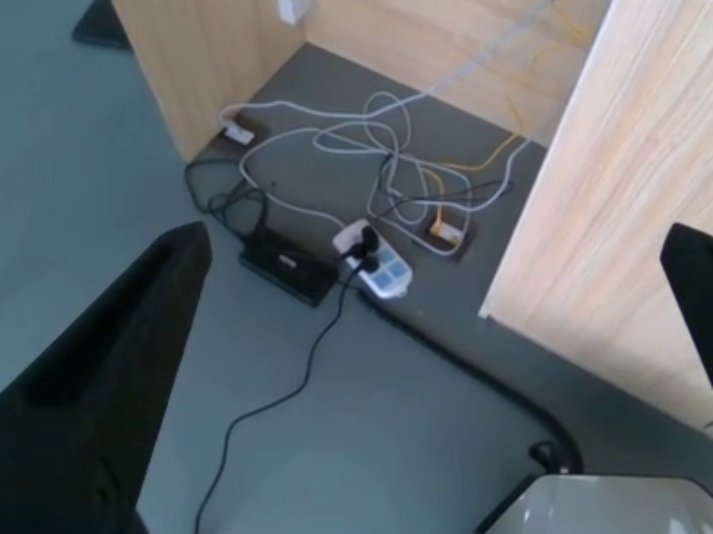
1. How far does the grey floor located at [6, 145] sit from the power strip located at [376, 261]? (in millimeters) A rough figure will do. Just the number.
798
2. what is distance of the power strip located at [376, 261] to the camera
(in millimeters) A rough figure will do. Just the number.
1135
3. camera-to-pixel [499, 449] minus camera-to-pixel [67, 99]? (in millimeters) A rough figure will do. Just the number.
-324
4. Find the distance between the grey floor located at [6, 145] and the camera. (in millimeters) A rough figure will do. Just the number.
1272
